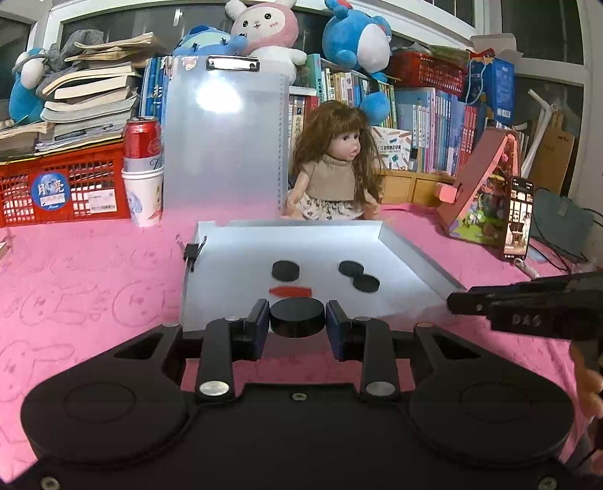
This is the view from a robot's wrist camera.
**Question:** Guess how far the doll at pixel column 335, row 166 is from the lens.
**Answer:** approximately 50.3 centimeters

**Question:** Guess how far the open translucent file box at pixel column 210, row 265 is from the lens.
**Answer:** approximately 34.0 centimeters

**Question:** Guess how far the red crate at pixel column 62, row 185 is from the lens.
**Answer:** approximately 38.9 centimeters

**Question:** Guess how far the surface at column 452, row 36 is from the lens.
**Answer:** approximately 65.6 centimeters

